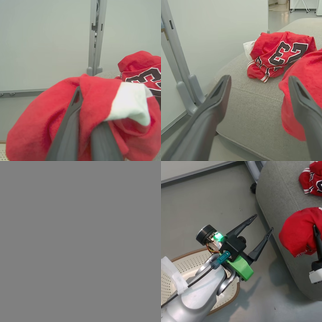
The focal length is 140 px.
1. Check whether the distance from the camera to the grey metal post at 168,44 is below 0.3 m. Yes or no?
No
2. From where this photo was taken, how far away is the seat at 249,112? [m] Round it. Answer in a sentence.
The seat at 249,112 lies at roughly 0.39 m from the camera.
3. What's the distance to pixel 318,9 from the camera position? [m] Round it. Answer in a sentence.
The picture puts pixel 318,9 at a depth of 2.55 m.
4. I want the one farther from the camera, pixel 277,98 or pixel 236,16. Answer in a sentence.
Depth comparison of pixel 277,98 and pixel 236,16: the farther is pixel 236,16.
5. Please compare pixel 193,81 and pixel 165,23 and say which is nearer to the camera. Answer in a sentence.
Of pixel 193,81 and pixel 165,23, the one in front from the camera's view is pixel 165,23.
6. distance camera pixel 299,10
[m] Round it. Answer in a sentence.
Along the camera's viewing axis, pixel 299,10 is 3.35 m out.
